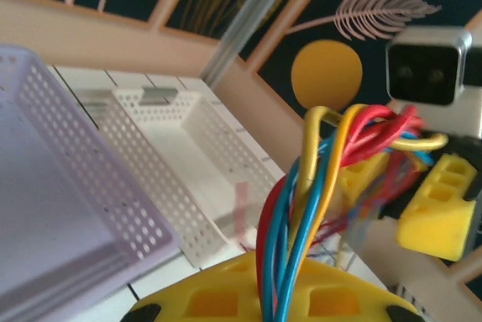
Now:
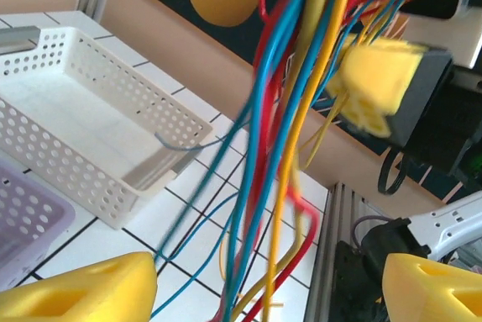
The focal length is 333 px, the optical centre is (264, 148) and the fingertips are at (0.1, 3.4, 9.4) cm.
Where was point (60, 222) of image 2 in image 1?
[165, 246]
